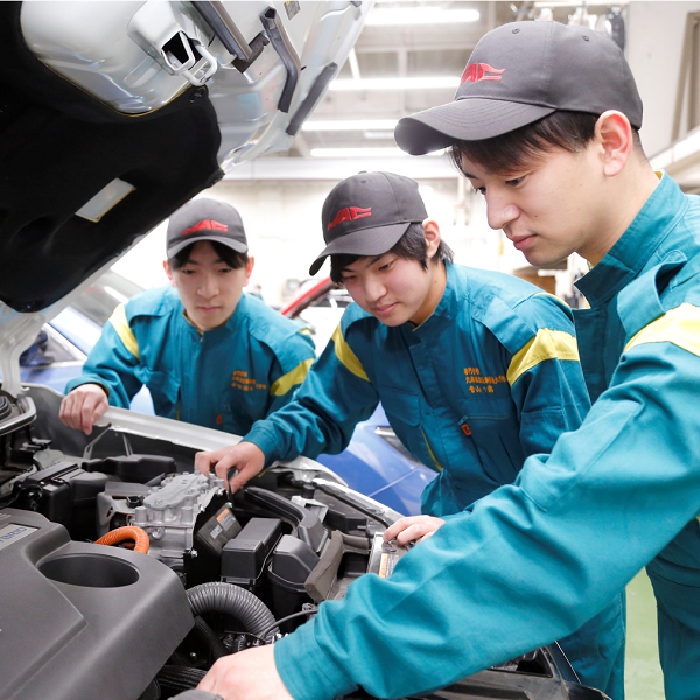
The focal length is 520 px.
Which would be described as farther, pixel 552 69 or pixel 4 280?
pixel 4 280

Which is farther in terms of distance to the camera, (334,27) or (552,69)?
(334,27)

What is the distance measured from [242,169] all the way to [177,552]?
1090 centimetres

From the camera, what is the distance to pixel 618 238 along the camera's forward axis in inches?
32.1

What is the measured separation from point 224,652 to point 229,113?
1.00 meters

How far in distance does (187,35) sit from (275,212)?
11.5 meters

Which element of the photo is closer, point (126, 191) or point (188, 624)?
point (188, 624)

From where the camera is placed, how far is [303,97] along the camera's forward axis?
121 centimetres

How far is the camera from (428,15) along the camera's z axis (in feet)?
16.8

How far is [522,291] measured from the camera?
55.6 inches

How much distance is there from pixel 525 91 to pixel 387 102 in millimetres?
8301

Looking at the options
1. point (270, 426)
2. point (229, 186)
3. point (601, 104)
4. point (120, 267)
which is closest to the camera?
point (601, 104)

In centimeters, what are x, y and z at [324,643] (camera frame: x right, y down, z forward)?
(-3, 35, 62)

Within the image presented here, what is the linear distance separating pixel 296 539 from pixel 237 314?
112 centimetres

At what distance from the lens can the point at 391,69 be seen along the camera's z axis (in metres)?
7.39

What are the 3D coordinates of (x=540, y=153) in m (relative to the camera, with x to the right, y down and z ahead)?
(0.27, -0.28, 0.74)

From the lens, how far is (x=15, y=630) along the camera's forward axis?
0.63m

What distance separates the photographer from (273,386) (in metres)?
2.02

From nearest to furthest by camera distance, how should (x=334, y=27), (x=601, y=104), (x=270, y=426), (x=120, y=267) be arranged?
(x=601, y=104)
(x=334, y=27)
(x=270, y=426)
(x=120, y=267)

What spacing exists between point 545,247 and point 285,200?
38.4ft

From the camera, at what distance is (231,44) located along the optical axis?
75cm

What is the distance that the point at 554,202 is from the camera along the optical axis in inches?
29.6

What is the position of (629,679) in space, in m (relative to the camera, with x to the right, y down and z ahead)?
(1.07, 1.26, 2.01)
